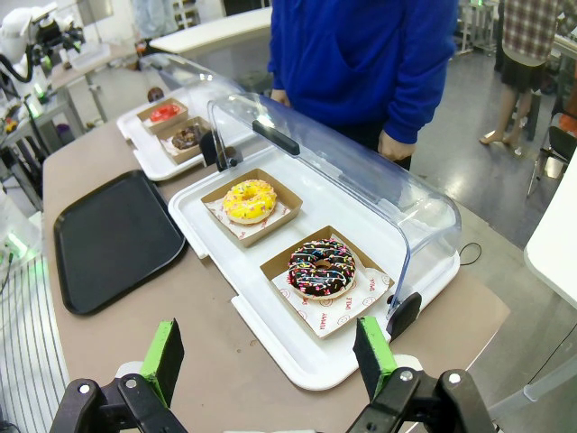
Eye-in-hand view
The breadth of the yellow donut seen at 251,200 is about 9.0cm.
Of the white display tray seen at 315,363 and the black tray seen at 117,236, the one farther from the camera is the black tray.
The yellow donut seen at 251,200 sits 55.5cm from the camera.
